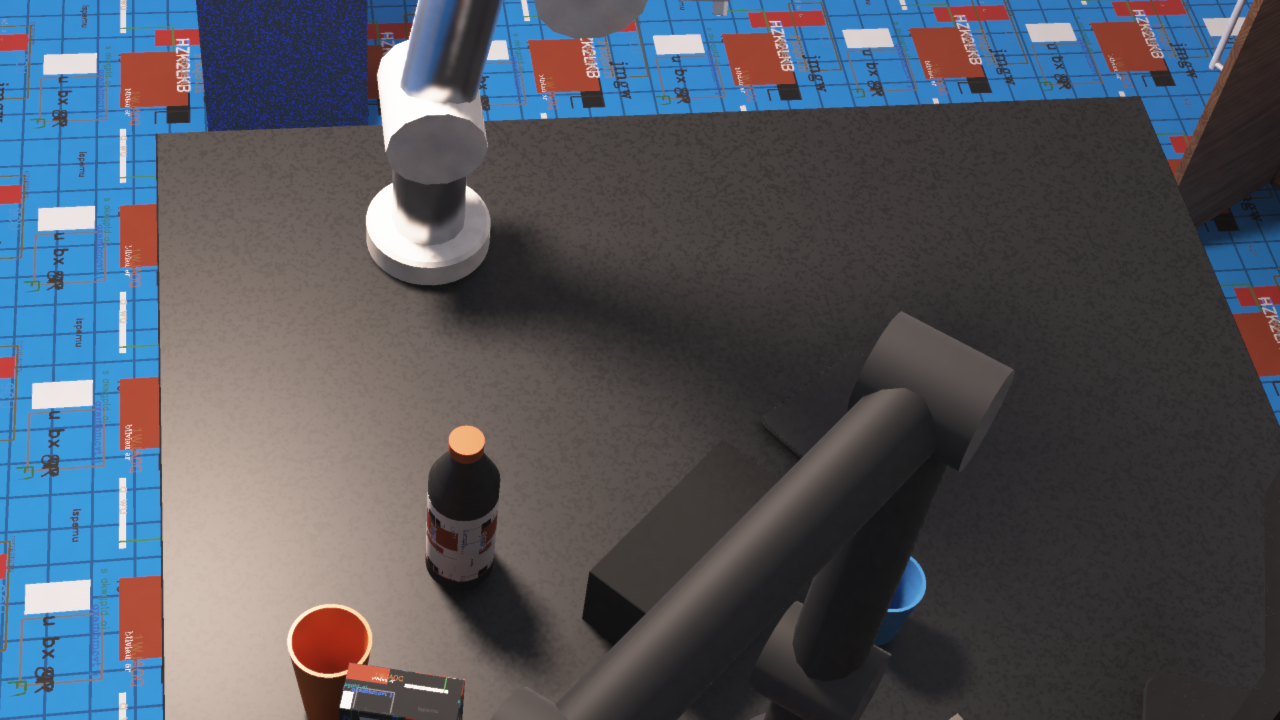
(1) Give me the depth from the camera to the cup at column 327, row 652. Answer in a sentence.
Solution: In this image, the depth of the cup at column 327, row 652 is roughly 1.71 meters.
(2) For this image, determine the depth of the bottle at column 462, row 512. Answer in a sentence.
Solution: The estimated depth of the bottle at column 462, row 512 from the camera is 1.72 meters.
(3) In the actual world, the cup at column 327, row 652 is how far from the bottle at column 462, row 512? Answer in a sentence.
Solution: Measured in 3D, the distance from the cup at column 327, row 652 to the bottle at column 462, row 512 is 0.17 meters.
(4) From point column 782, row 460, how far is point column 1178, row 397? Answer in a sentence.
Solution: Measured point to point, point column 782, row 460 and point column 1178, row 397 are 0.42 meters apart.
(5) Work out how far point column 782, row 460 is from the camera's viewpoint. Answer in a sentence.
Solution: The camera sees point column 782, row 460 at a depth of 1.94 meters.
